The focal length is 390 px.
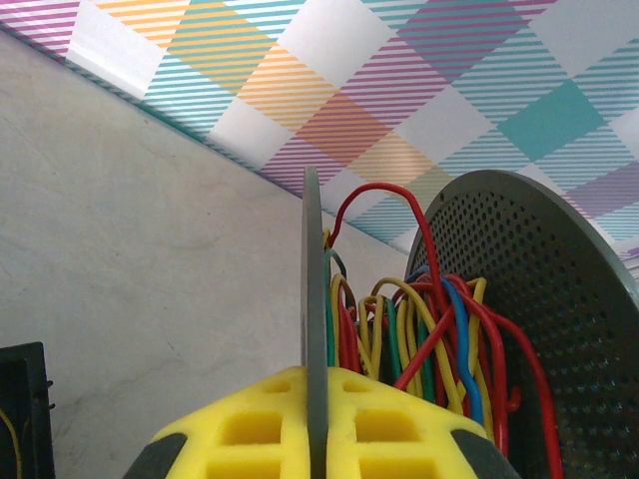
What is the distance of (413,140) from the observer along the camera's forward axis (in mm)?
501

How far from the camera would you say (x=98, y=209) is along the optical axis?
0.393 m

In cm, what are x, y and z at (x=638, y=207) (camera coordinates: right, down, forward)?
(47.3, -4.9, 56.5)

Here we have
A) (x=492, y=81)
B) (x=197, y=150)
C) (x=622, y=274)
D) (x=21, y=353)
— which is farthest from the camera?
(x=197, y=150)

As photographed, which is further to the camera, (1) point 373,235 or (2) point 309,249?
(1) point 373,235

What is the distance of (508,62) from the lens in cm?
40.5

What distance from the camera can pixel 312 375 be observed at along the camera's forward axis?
0.068 metres

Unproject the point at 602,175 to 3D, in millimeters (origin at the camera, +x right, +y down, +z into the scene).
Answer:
(388, -88, 521)

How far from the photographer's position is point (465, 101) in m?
0.448

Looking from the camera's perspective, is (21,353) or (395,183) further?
(395,183)

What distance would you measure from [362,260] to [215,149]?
0.905ft

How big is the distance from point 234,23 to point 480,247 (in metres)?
0.363

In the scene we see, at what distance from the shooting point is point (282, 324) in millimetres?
475

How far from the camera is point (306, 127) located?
499mm

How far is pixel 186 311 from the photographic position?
40.8cm

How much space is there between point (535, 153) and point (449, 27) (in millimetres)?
216

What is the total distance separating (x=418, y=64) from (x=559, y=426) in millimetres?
385

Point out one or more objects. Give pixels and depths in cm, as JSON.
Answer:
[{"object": "checked wall", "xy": [399, 90], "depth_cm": 44.4}]
